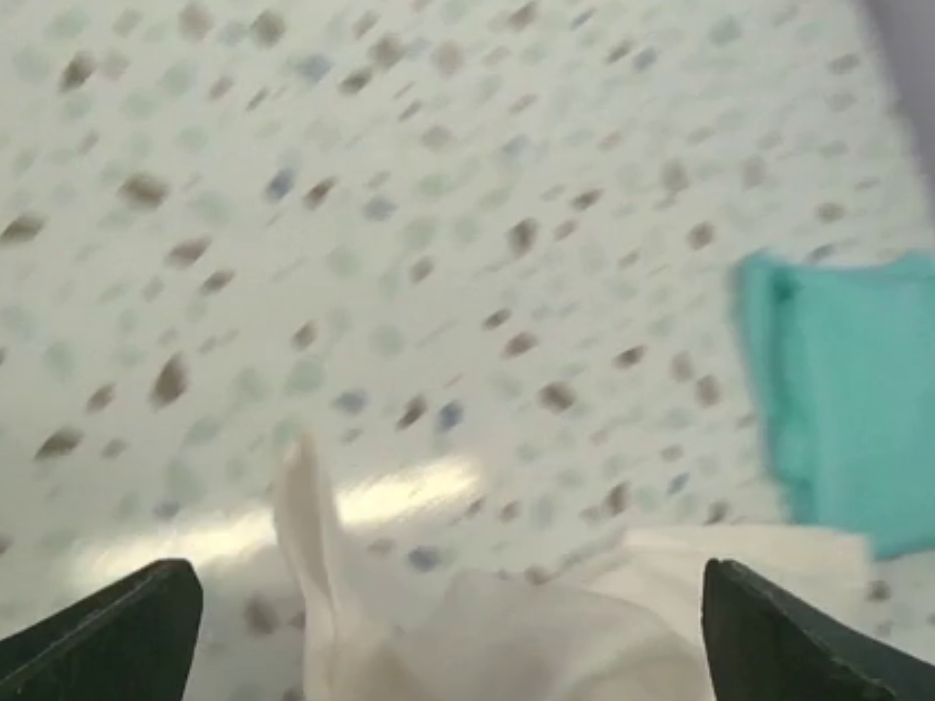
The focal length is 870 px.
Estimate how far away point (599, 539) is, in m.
0.509
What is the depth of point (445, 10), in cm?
55.4
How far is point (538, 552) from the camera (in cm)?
49.0
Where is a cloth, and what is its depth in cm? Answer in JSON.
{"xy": [878, 367], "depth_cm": 60.5}
